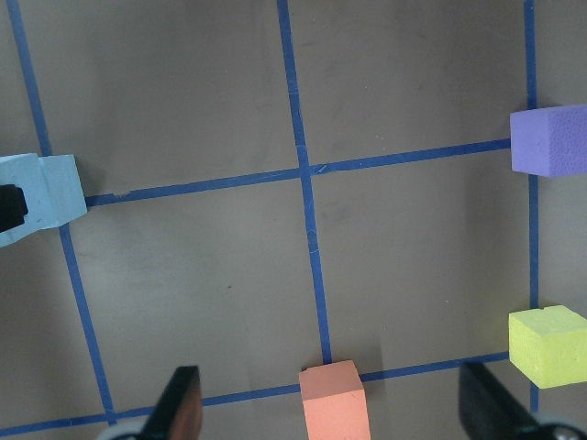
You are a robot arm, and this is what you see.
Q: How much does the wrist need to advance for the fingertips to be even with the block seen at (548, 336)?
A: 251 millimetres
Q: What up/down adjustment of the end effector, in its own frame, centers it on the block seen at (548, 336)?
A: down 85 millimetres
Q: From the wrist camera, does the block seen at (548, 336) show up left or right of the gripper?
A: right
